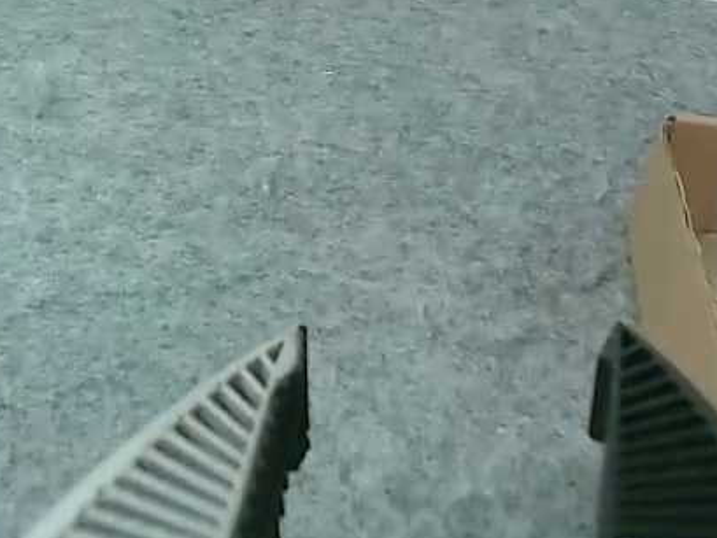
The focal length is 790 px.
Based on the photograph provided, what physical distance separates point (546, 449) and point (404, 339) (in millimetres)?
49

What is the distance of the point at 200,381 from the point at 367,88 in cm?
12.7

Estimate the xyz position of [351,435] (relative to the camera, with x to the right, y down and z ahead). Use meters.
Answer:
(-0.002, 0.044, 0.212)

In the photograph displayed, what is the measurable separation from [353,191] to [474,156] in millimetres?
46

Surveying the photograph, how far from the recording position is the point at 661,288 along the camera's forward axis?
224 mm

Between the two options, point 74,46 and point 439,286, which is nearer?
point 439,286

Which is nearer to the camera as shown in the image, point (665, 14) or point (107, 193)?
point (107, 193)

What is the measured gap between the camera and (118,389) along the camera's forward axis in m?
0.217

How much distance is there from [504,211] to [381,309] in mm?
57

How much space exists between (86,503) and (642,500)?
6.2 centimetres

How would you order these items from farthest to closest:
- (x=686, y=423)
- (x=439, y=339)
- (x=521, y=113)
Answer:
(x=521, y=113) > (x=439, y=339) > (x=686, y=423)

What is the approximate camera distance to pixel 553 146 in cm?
27.5

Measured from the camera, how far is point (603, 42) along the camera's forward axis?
0.310 meters

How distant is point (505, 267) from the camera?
24.4 centimetres

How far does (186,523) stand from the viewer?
0.292 feet

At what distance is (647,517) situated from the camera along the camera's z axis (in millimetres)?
86

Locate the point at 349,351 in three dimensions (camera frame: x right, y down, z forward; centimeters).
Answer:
(-0.2, 2.3, 22.6)

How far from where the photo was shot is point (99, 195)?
0.255 metres

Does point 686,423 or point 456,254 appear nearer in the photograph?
point 686,423

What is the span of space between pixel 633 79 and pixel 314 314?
0.161 m

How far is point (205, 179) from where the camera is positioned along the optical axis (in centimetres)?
26.0

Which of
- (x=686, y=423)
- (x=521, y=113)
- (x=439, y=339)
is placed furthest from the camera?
(x=521, y=113)

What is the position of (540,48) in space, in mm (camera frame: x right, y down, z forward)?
(72, -87, 306)
